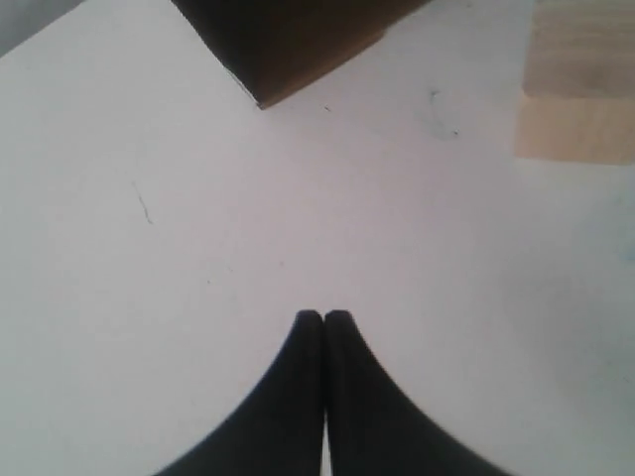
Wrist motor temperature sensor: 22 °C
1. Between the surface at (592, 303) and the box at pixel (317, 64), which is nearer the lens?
The surface at (592, 303).
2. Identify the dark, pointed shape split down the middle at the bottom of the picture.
It looks like the robot's own gripper, with its two fingers close together.
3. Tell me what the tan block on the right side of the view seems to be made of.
Probably wood
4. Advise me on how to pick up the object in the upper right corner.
Grip it gently but firmly by two opposite sides and lift it straight up.
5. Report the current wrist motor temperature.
The wrist motor temperature is 22 °C.
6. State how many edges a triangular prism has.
Nine edges
